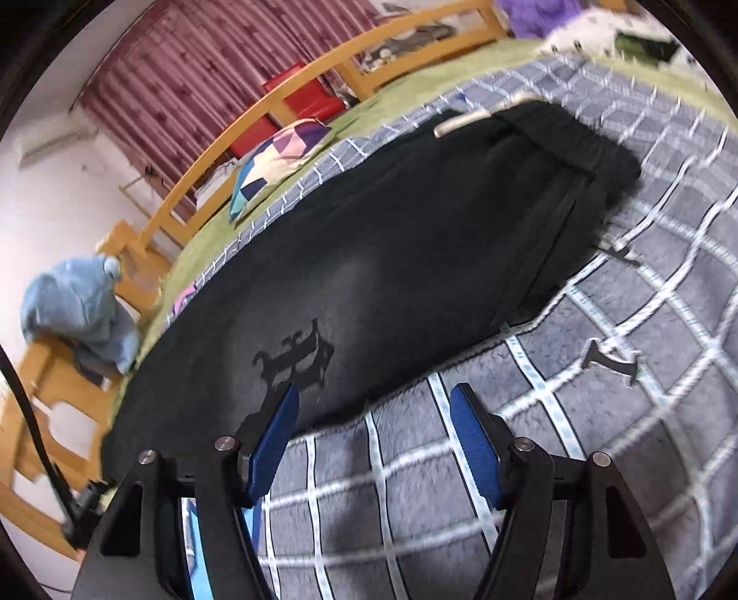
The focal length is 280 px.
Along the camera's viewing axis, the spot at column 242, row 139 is 167.4cm out.
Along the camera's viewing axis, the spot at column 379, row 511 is 10.9cm out.
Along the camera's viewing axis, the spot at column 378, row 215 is 19.2cm out.
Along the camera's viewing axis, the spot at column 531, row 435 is 9.5cm out.
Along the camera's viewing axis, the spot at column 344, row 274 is 18.5cm out.
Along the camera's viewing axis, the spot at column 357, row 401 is 14.3cm out.
